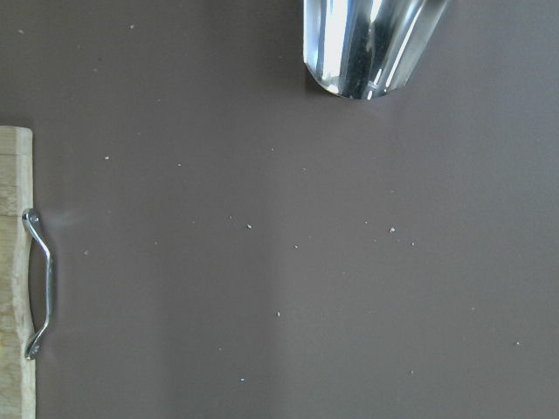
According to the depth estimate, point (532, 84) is 268 millimeters from the camera.
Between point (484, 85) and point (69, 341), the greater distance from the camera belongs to point (69, 341).
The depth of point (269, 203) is 294 millimeters.
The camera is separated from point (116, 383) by 320 millimeters.
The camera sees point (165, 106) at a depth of 293 millimeters.
